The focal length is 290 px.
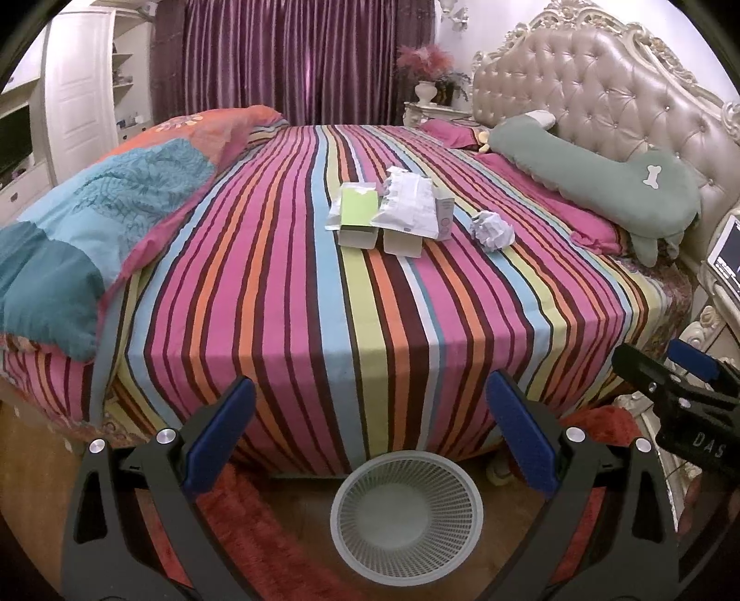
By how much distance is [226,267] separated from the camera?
380 mm

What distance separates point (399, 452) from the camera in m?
0.430

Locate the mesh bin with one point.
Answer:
[407,518]

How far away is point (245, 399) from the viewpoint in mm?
99

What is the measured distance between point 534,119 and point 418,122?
1.173 metres

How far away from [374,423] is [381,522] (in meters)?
0.374

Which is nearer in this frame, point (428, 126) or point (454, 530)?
point (454, 530)

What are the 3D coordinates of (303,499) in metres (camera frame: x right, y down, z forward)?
(-0.161, 0.477, 0.547)

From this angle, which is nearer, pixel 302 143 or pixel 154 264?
pixel 154 264

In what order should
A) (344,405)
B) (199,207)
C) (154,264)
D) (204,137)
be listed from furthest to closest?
(204,137) → (199,207) → (154,264) → (344,405)

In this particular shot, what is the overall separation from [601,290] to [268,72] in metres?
2.942

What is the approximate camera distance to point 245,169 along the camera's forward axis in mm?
723

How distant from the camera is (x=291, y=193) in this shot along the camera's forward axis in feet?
1.914

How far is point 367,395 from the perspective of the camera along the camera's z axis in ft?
1.070

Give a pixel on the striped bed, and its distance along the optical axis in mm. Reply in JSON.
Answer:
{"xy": [370, 301], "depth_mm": 347}

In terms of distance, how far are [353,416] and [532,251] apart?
0.422 metres

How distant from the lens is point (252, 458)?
39.6 cm

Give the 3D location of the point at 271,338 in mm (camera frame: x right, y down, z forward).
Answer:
(-110, 43, 305)

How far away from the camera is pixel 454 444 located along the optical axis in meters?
0.454
